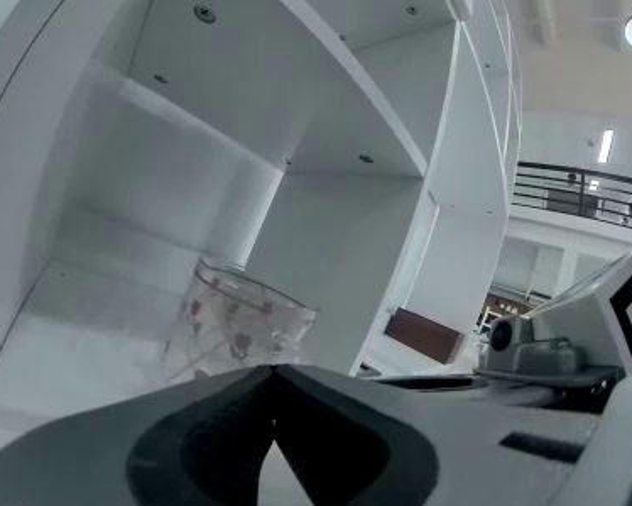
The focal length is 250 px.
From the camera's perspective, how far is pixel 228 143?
1.119 ft

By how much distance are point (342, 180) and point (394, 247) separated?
0.113 meters

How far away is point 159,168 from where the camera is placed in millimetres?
282

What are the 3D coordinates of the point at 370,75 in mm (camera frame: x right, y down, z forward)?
(87, -253, 326)

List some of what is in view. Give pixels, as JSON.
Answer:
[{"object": "cup", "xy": [234, 320]}]

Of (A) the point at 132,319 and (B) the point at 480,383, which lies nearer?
(B) the point at 480,383

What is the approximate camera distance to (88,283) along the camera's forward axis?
20.8 cm

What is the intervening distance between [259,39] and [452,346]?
0.828 m

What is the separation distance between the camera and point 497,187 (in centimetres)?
63.2

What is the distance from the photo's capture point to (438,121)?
247 mm

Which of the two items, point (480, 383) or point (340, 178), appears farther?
point (340, 178)

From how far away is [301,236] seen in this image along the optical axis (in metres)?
0.323

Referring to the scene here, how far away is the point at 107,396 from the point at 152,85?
11.84 inches

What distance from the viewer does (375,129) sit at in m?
0.193

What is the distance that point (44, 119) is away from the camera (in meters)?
0.057

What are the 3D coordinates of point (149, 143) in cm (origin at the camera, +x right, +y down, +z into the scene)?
(-20.8, -14.2, 26.4)

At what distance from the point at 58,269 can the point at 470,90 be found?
65.3 centimetres

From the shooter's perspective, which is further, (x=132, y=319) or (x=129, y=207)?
(x=129, y=207)
